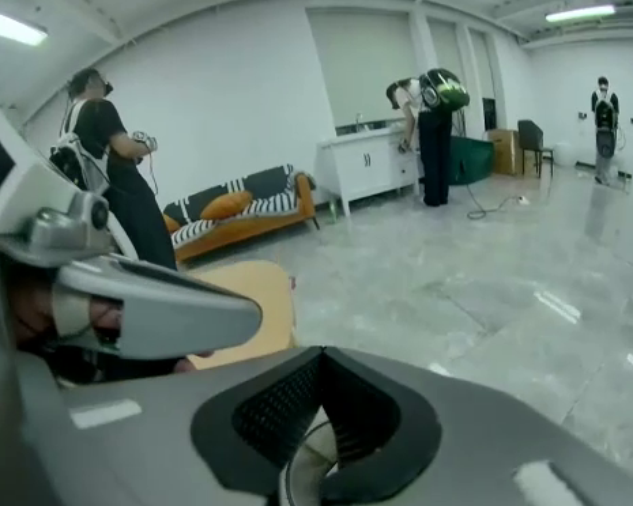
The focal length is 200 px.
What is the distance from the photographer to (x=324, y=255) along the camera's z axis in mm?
1465

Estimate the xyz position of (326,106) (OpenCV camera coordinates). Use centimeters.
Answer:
(9.7, -163.8, 199.8)

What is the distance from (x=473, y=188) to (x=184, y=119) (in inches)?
131.17

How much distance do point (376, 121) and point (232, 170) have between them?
187.8 centimetres

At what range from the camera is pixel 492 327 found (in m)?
0.62

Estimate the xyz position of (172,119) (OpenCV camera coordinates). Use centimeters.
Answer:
(-155.2, -141.7, 169.8)

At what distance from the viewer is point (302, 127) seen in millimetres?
2050

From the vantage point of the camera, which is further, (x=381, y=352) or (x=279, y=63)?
(x=279, y=63)

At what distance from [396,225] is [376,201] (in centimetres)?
75.5

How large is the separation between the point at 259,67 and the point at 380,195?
2.06 m

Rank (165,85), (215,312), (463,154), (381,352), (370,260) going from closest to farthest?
1. (215,312)
2. (381,352)
3. (370,260)
4. (165,85)
5. (463,154)

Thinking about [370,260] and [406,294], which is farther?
[370,260]

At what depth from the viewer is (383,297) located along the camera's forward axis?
94.9 cm

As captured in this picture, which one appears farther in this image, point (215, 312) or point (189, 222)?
point (189, 222)

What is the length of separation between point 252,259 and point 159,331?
5.581 feet

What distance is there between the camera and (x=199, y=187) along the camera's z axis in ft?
6.80

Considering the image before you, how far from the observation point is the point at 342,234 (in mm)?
1709

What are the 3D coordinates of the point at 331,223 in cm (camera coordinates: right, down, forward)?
(14.7, -28.9, 200.3)

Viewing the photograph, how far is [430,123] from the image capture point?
1.34 metres

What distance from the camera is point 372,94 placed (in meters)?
2.13

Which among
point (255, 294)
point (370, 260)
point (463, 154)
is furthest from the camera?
point (463, 154)

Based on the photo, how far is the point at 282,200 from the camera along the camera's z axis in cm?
174.3

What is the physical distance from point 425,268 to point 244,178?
1960 mm
